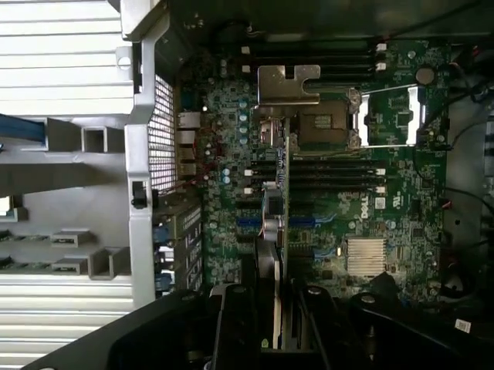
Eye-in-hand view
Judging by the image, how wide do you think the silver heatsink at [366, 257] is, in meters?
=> The estimated width of the silver heatsink at [366, 257] is 0.044 m.
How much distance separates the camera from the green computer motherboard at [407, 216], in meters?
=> Along the camera's viewing axis, the green computer motherboard at [407, 216] is 0.351 m out.
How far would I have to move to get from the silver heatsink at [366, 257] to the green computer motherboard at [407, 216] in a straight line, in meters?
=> The Euclidean distance from the silver heatsink at [366, 257] to the green computer motherboard at [407, 216] measures 0.068 m.
